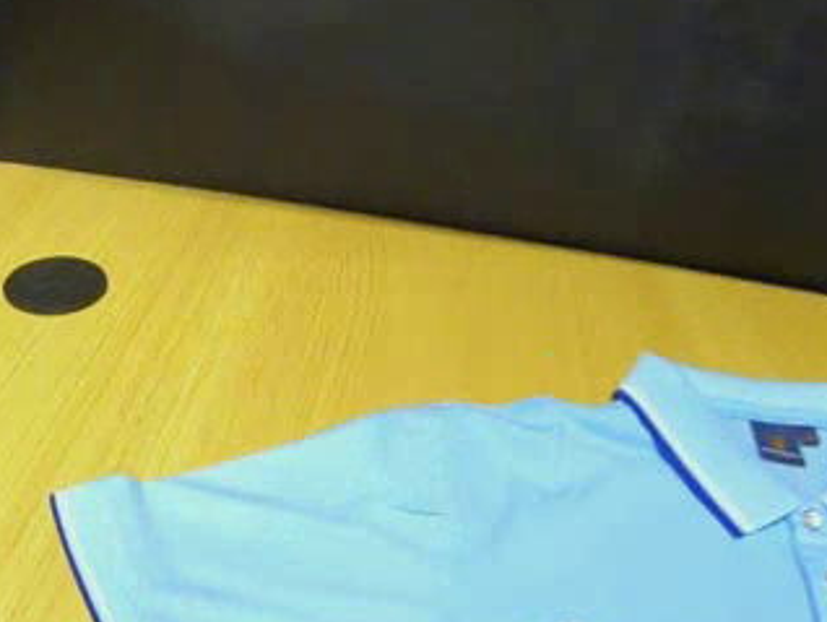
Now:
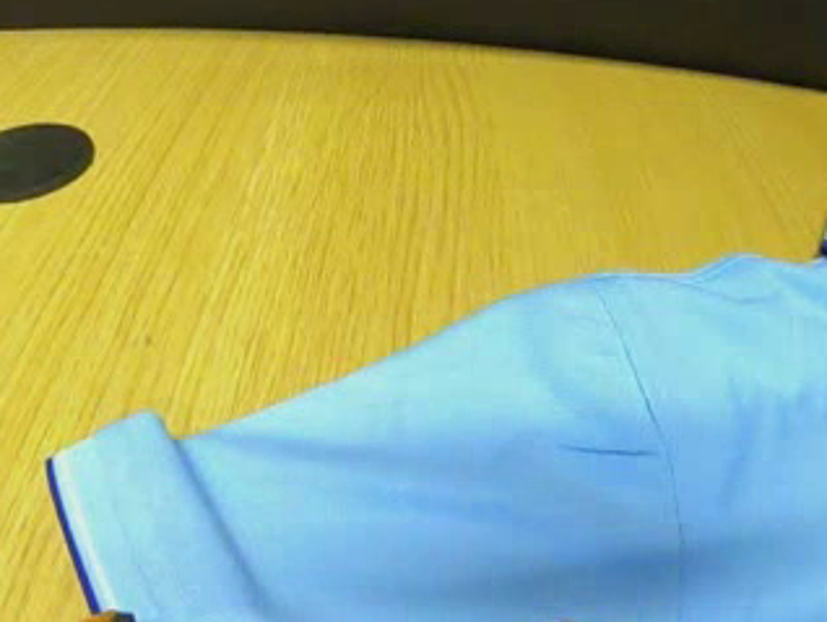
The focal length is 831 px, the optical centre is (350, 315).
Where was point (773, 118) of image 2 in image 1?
[625, 285]
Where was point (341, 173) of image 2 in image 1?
[278, 316]
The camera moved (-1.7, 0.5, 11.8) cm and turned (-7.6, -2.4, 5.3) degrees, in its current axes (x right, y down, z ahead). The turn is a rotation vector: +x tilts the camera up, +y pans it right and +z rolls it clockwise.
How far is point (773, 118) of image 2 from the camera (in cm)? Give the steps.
In image 1: (625, 285)
Lens distortion: too large to triangulate
Estimated depth ≈ 33.0 cm
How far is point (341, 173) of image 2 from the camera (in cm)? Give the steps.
In image 1: (278, 316)
Lens distortion: too large to triangulate
Estimated depth ≈ 27.5 cm
